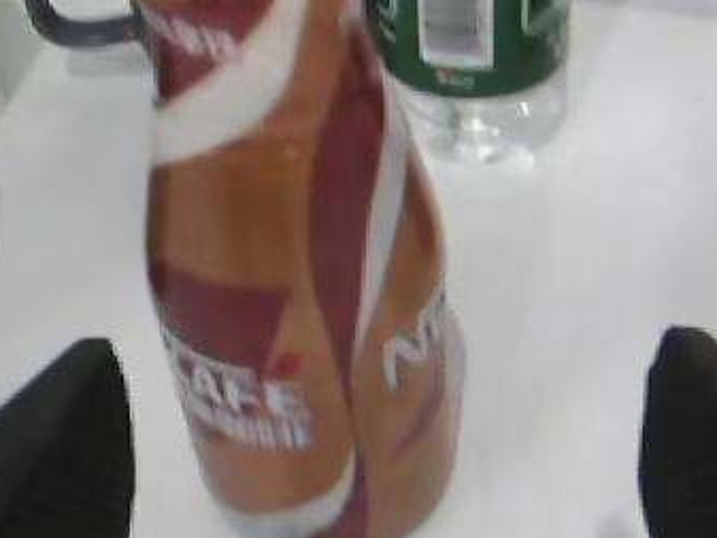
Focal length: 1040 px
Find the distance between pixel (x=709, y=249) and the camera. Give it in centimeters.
Roughly 28.4 cm.
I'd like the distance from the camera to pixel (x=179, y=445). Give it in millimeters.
Roughly 246 mm.
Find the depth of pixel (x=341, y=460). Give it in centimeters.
Roughly 19.7 cm.
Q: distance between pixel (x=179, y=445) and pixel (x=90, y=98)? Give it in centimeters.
Roughly 14.7 cm.
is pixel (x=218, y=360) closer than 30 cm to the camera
Yep.
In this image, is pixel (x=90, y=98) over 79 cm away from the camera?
Nope.
